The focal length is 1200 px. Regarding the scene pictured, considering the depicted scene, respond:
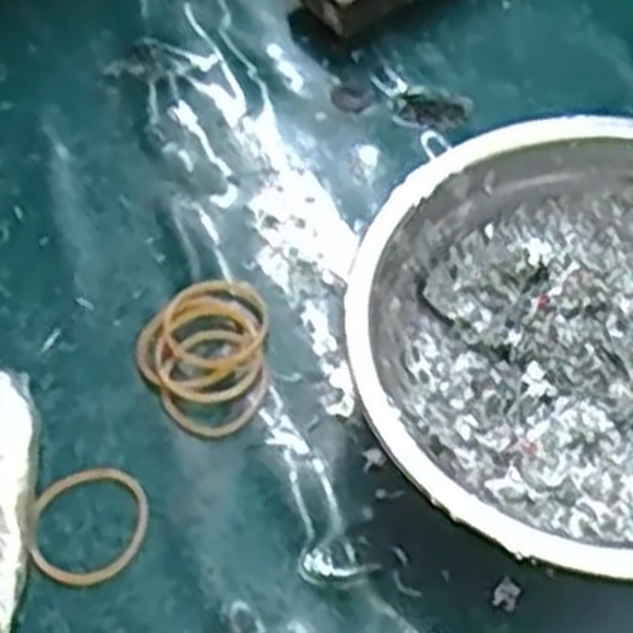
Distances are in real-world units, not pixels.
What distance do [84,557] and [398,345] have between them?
9.4 cm

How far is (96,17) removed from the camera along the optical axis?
1.346ft

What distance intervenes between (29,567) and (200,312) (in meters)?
0.08

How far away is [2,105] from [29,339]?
9.6 cm

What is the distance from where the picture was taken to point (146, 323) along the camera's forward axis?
341mm

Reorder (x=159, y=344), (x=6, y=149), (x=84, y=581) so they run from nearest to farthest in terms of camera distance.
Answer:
(x=84, y=581) → (x=159, y=344) → (x=6, y=149)

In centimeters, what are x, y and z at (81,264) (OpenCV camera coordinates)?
(-6.8, -1.5, 35.4)

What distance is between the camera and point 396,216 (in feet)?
1.01

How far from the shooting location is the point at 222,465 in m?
0.32

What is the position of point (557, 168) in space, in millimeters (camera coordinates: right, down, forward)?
(66, -40, 324)

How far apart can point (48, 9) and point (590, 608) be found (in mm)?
266

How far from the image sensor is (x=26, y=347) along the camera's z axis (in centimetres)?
33.8

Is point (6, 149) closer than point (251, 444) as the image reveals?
No

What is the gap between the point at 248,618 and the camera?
292 millimetres

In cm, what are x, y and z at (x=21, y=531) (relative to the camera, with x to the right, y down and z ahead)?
(-7.3, 5.3, 30.5)

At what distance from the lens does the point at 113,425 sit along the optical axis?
1.062 feet

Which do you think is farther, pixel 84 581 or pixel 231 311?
pixel 231 311

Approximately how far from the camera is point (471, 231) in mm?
325

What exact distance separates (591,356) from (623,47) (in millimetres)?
125

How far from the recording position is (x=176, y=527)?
12.05 inches

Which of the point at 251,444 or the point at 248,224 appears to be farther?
the point at 248,224

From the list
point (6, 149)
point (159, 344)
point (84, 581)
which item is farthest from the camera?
point (6, 149)

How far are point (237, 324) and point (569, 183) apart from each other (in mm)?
99
